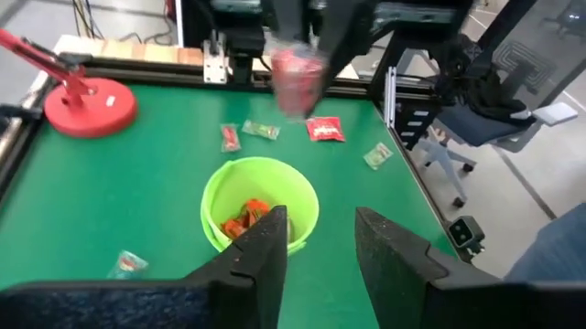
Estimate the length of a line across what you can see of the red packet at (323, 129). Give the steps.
Actual size: about 7.9 cm
Edge pixels: (308, 129), (341, 129)
Size in the image = 341 - 308 = 33 px
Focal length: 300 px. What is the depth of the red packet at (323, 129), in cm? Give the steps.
Depth = focal length * actual size / size in the image = 300 * 7.9 / 33 = 71.8 cm
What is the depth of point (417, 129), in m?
0.917
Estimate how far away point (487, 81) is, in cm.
153.2
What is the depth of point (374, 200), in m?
0.575
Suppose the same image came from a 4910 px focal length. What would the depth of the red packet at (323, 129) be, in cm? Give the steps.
Depth = focal length * actual size / size in the image = 4910 * 7.9 / 33 = 1175.4 cm
